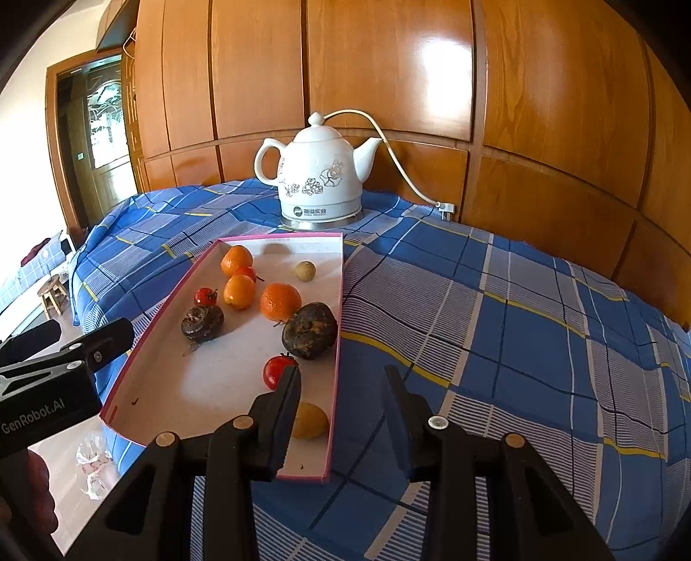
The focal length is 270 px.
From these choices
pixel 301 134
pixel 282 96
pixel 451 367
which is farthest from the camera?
pixel 282 96

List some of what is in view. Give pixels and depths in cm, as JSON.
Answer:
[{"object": "cloth", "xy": [497, 328], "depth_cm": 25.5}, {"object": "pink-rimmed white tray", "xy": [207, 389], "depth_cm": 19.7}, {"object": "white flowered electric kettle", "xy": [318, 175], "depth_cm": 38.0}, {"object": "yellow fruit", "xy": [309, 420], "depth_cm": 15.8}, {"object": "small pale round fruit", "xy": [305, 271], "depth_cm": 30.3}]

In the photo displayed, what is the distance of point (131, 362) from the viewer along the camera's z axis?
18.3 centimetres

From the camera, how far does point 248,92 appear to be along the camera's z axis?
538 millimetres

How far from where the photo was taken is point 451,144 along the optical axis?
0.42 m

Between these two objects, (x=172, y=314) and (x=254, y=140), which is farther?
(x=254, y=140)

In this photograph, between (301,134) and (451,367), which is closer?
(451,367)

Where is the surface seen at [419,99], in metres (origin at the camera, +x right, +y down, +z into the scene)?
(0.154, -0.392, 0.389)

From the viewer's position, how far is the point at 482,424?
0.17 m

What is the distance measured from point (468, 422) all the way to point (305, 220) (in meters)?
0.38

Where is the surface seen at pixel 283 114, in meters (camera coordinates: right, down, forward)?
(-0.143, -0.480, 0.545)

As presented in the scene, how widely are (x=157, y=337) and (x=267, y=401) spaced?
211mm

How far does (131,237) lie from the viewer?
507 millimetres

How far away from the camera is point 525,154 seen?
343 millimetres

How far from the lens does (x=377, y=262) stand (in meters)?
0.35

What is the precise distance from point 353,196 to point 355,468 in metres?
0.40

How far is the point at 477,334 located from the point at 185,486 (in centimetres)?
27.4

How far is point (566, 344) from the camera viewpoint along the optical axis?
0.23 m
